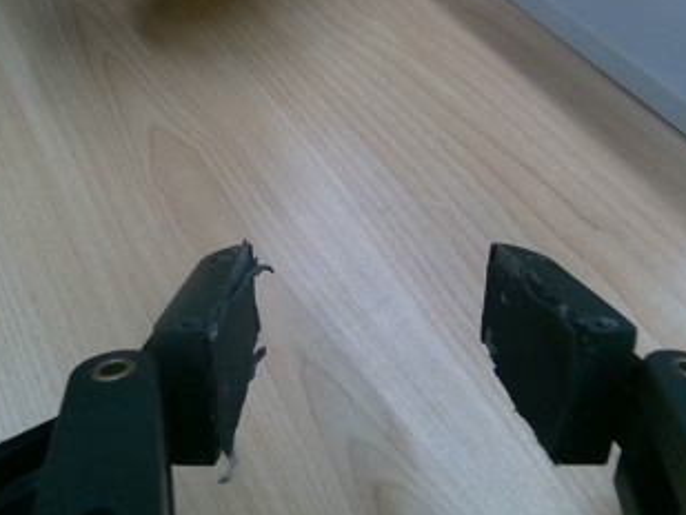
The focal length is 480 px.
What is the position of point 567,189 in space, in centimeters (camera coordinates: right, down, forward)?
(9.5, -2.9, 20.6)

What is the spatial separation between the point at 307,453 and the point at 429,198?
0.361ft

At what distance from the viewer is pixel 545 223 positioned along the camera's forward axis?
197mm

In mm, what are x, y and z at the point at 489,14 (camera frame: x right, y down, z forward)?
(79, -132, 261)

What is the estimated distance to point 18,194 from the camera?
19.7 centimetres

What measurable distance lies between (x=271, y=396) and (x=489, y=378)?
0.243 ft

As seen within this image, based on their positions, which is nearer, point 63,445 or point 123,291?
point 63,445

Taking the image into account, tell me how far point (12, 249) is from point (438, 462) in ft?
0.577

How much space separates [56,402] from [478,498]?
0.457ft

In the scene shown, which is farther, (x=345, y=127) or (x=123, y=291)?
(x=345, y=127)

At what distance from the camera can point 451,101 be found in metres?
0.229

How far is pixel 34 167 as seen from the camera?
0.203 metres

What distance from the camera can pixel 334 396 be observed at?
0.531 feet

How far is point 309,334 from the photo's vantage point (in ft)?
0.564

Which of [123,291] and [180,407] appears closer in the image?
[180,407]

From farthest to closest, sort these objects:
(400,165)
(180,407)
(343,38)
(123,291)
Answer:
(343,38)
(400,165)
(123,291)
(180,407)

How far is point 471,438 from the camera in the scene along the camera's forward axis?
0.514 feet

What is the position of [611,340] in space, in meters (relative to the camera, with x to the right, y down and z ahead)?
(0.038, 0.012, 0.070)

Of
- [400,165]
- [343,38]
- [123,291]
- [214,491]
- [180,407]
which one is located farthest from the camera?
[343,38]

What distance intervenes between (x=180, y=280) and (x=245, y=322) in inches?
3.89

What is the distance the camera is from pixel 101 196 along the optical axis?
0.197 metres

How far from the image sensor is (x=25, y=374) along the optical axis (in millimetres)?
162

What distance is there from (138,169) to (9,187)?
5.3 centimetres
